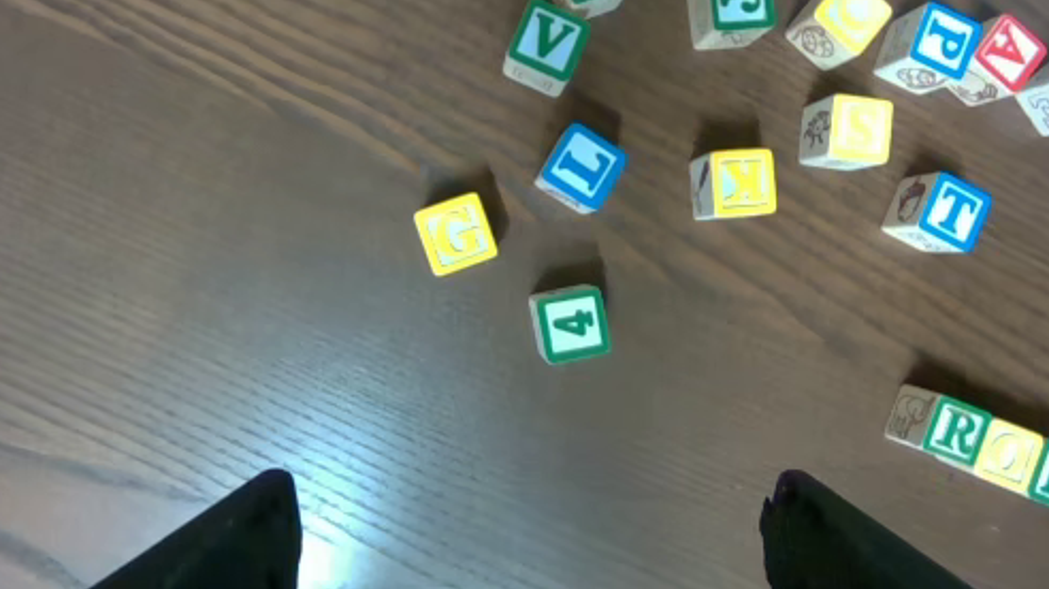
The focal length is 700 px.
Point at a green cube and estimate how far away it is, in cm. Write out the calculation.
Location: (568, 310)
Edges: (563, 289), (577, 360)
Apparent span = √((577 - 563)² + (360 - 289)²) = 72 px
Real span ≈ 3.3 cm
Distance from the camera = focal length × real span / apparent span = 700 × 3.3 / 72 = 32.1 cm
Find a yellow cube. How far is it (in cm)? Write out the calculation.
Location: (453, 231)
Edges: (444, 201), (467, 265)
Apparent span = √((467 - 444)² + (265 - 201)²) = 68 px
Real span ≈ 3.0 cm
Distance from the camera = focal length × real span / apparent span = 700 × 3.0 / 68 = 30.9 cm
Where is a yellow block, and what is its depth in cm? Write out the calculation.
Location: (1013, 447)
Edges: (998, 485), (1020, 427)
Apparent span = √((1020 - 998)² + (485 - 427)²) = 62 px
Real span ≈ 3.0 cm
Distance from the camera = focal length × real span / apparent span = 700 × 3.0 / 62 = 33.9 cm
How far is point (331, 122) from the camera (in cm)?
33.2
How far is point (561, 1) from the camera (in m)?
0.325
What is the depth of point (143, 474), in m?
0.325
